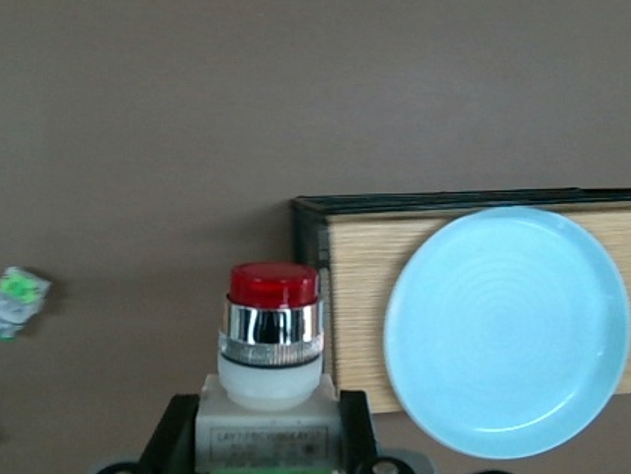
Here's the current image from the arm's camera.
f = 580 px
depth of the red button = 14.9 cm.
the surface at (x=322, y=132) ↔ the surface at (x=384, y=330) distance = 23.8 cm.
